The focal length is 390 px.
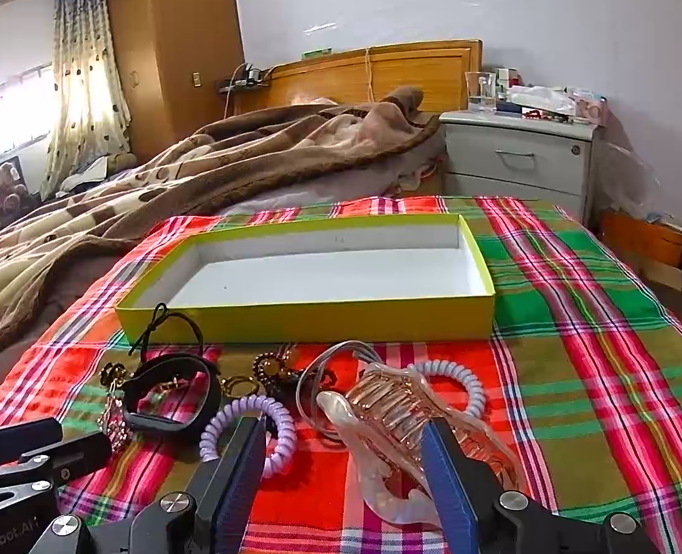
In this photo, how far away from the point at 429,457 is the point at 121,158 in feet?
8.658

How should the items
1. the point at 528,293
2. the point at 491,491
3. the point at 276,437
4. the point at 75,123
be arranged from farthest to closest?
the point at 75,123
the point at 528,293
the point at 276,437
the point at 491,491

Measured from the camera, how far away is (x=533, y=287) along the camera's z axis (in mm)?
281

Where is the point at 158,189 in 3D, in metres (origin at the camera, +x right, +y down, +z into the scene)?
(-0.468, -0.238, 0.905)

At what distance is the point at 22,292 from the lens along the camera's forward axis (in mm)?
555

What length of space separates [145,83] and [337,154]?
5.869 ft

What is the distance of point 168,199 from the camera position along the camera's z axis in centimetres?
64.8

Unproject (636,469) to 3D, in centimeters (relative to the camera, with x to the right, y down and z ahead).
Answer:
(14.7, 8.8, 13.0)

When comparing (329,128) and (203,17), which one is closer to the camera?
(329,128)

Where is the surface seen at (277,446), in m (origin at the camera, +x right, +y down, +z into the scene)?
(-0.033, 0.084, 0.179)

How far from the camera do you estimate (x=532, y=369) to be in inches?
8.08

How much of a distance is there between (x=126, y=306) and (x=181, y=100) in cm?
200.0

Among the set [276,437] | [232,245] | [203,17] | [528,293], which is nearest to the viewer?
[276,437]

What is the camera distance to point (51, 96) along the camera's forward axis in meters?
1.795

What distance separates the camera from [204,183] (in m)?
0.689

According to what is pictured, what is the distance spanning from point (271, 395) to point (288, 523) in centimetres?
7.2

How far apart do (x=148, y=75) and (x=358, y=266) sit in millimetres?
2188

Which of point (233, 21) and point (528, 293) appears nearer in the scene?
point (528, 293)

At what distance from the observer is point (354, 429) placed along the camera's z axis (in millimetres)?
133

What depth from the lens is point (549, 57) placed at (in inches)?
41.05

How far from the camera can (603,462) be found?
140 millimetres

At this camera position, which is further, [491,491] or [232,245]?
[232,245]

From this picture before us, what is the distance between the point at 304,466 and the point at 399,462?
5.8 cm
